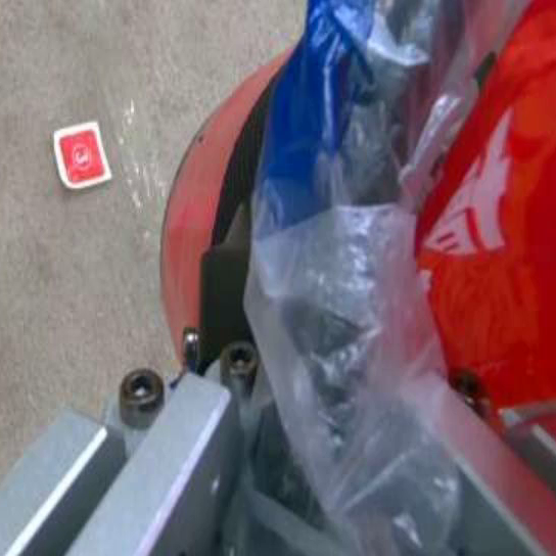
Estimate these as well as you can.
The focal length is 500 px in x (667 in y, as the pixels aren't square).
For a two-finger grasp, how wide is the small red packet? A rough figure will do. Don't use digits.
fifty millimetres
